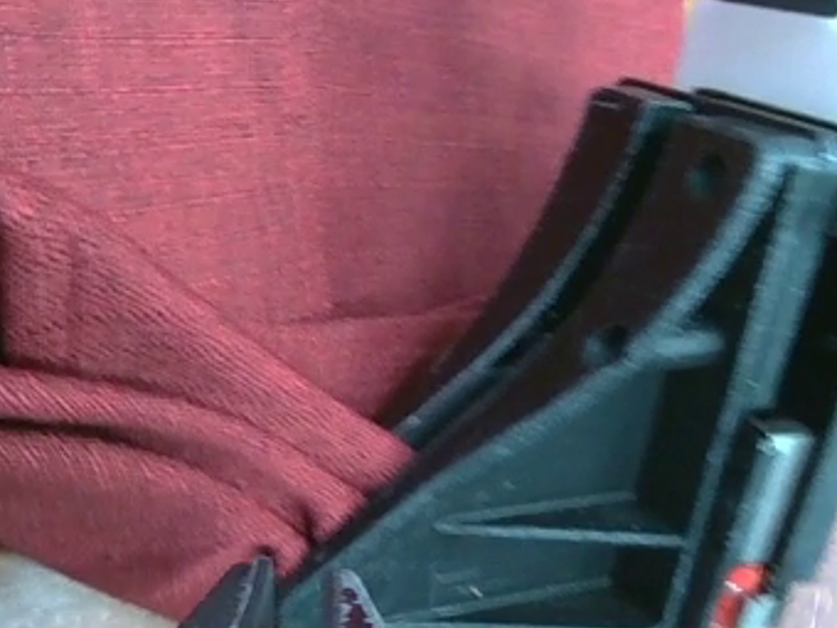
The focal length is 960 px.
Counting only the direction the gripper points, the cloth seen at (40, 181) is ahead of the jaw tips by 4.7 centimeters.
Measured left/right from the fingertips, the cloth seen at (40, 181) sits 3.9 centimeters left.
